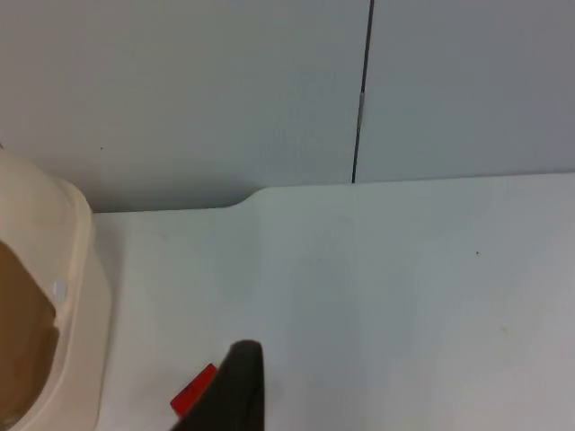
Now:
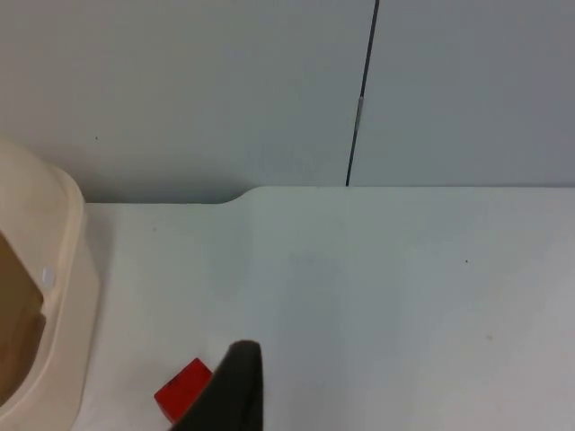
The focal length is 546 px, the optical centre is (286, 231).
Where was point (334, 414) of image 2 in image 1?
[351, 412]
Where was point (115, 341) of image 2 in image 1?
[129, 350]
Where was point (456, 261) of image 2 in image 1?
[467, 253]
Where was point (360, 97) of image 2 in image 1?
[361, 93]
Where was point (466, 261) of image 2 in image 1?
[477, 253]
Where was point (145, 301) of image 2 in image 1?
[158, 308]
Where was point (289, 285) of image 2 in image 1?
[300, 286]
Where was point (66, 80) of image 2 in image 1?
[67, 93]
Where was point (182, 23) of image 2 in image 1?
[179, 30]
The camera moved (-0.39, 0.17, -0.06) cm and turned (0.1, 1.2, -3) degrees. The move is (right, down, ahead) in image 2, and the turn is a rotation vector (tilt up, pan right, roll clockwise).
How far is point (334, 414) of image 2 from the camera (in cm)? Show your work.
Same point in image 1: (351, 412)
Lens distortion: small
Without the rotation = (351, 412) rotated by (-0.1, -1.2, 3) degrees = (330, 416)
Shift in x = 330 - 334 = -4 px, too small to triangulate
Depth ~ 52.1 cm
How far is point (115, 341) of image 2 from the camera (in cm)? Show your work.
Same point in image 1: (129, 350)
Lens distortion: small
Without the rotation = (129, 350) rotated by (-0.1, -1.2, 3) degrees = (110, 343)
Shift in x = 110 - 115 = -5 px, too small to triangulate
Depth ~ 56.4 cm
